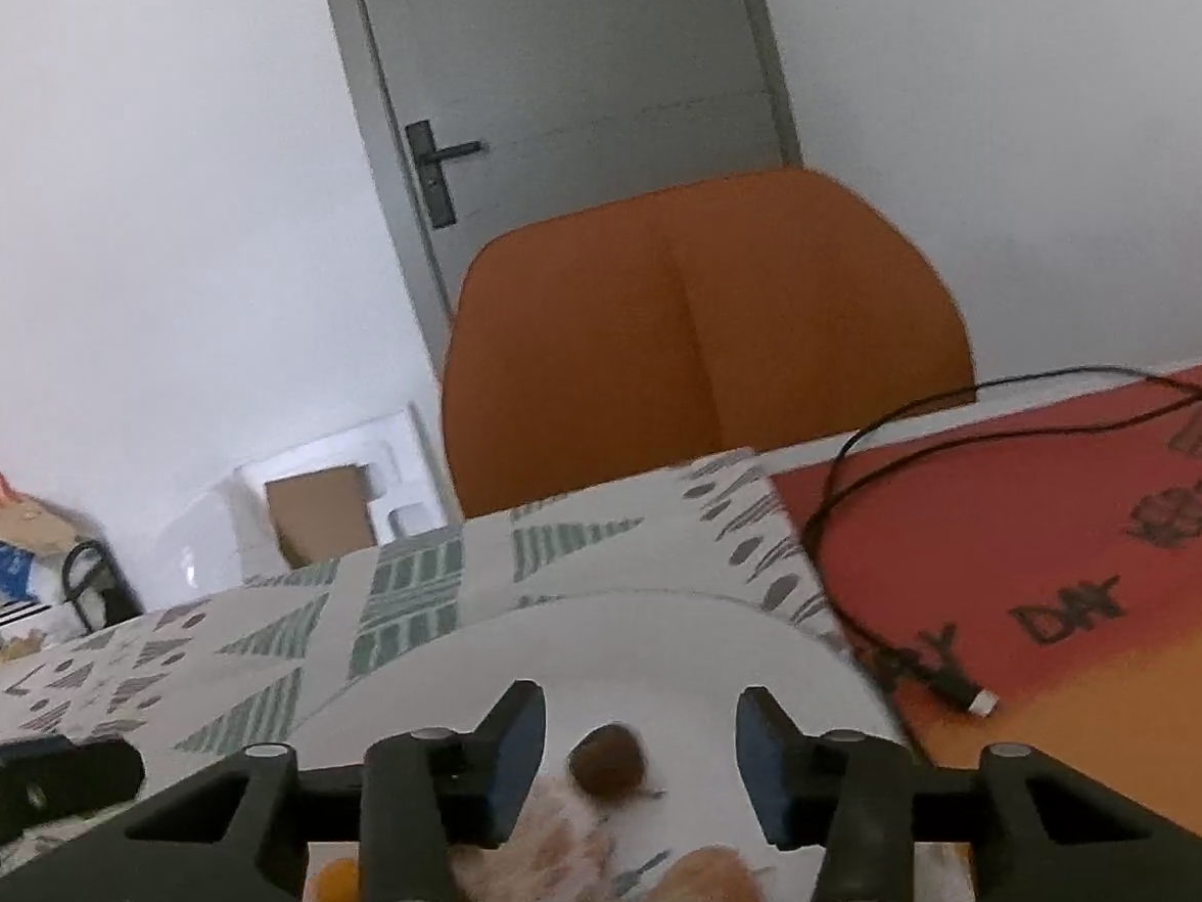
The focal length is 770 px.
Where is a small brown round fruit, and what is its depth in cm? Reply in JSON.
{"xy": [607, 761], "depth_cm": 22.8}
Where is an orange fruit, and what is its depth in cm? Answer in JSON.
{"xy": [336, 889], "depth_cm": 19.5}
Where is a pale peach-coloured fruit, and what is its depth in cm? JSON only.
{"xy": [564, 851], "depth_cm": 19.5}
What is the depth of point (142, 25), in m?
1.178
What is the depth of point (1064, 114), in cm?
67.8
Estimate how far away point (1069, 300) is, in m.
0.814
